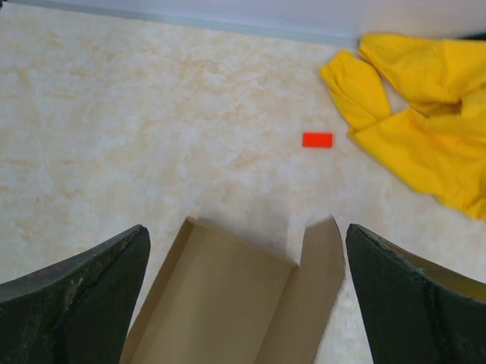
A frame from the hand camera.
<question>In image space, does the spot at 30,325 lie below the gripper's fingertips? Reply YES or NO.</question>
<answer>YES.</answer>
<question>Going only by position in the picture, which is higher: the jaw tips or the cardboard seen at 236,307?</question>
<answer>The jaw tips.</answer>
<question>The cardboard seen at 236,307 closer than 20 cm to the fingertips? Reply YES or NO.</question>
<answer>NO.</answer>
